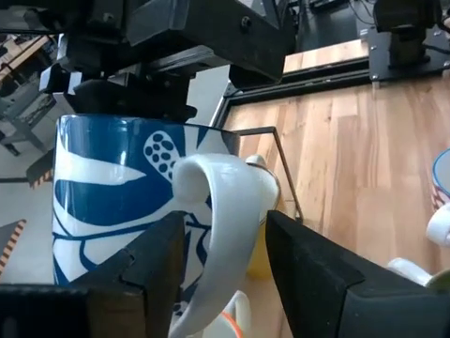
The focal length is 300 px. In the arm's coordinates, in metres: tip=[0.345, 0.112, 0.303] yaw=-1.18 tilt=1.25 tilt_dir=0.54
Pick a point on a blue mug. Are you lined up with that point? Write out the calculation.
Blue mug: pixel (118, 207)
Spot straight below the gripper: (227, 225)
Gap right in the picture ≈ -0.030 m
Gap up in the picture ≈ 0.000 m
Picture right, in the arm's axes = (cos(yaw), sin(yaw)) = (cos(-1.18), sin(-1.18)) = (0.381, -0.925)
Picture up, in the arm's axes = (-sin(yaw), cos(yaw)) = (0.925, 0.381)
Move = gap right * picture right + gap up * picture up = -0.030 * (0.381, -0.925) + 0.000 * (0.925, 0.381) = (-0.011, 0.028) m
Target = tip + move = (0.345, 0.112) + (-0.011, 0.028) = (0.334, 0.140) m
Length of the move = sqrt((-0.011)^2 + 0.028^2) = 0.030 m
Lined up (within 0.02 m)? 0.030 >= 0.02, so no
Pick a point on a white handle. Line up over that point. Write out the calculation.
White handle: pixel (220, 203)
Spot straight below the gripper: (227, 225)
Gap right in the picture ≈ 0.004 m
Gap up in the picture ≈ -0.006 m (measured parallel to the ground, though from here the point appears above the landing spot)
Picture right, in the arm's axes = (cos(yaw), sin(yaw)) = (cos(-1.18), sin(-1.18)) = (0.381, -0.925)
Picture up, in the arm's axes = (-sin(yaw), cos(yaw)) = (0.925, 0.381)
Move = gap right * picture right + gap up * picture up = 0.004 * (0.381, -0.925) + (-0.006) * (0.925, 0.381) = (-0.004, -0.006) m
Target = tip + move = (0.345, 0.112) + (-0.004, -0.006) = (0.341, 0.106) m
Length of the move = sqrt((-0.004)^2 + (-0.006)^2) = 0.007 m
Lined up before moving (within 0.02 m)? 0.007 < 0.02, so yes
